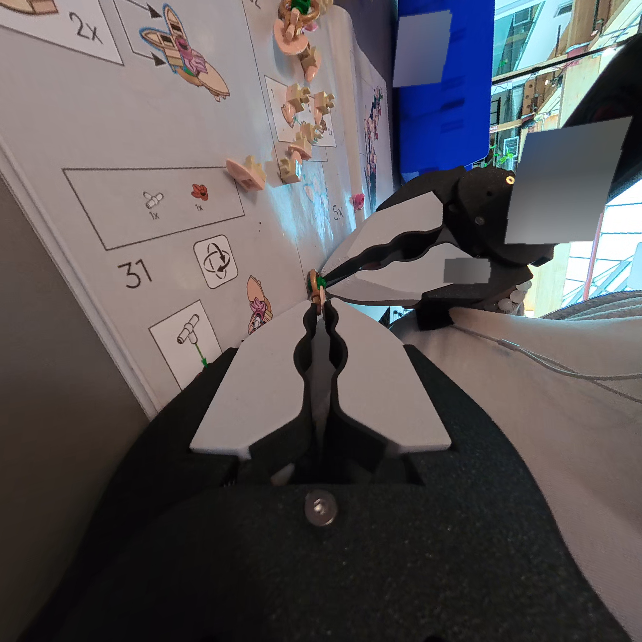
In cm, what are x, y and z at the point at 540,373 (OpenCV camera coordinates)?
(13.3, 3.2, 16.4)

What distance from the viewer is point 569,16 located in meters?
4.346

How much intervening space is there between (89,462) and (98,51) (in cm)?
9.6

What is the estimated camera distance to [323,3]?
0.484 feet

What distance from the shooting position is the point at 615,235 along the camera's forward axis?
4.386 meters

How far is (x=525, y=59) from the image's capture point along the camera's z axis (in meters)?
4.841

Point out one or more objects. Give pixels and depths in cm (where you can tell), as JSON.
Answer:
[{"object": "sheet", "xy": [244, 172], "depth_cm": 9.7}, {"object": "blue box", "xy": [444, 87]}]

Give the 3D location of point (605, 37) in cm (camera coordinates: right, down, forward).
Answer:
(413.5, -412.5, 391.6)

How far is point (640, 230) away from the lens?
13.102ft

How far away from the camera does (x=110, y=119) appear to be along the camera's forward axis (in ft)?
0.214

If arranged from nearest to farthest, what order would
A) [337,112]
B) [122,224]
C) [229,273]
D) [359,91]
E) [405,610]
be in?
[405,610]
[122,224]
[229,273]
[337,112]
[359,91]

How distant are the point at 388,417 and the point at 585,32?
24.256 ft

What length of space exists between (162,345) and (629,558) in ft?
0.653

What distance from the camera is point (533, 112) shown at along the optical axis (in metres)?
4.891

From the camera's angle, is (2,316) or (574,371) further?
(574,371)

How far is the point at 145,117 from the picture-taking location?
0.072 metres

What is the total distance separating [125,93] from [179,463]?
9.2 centimetres
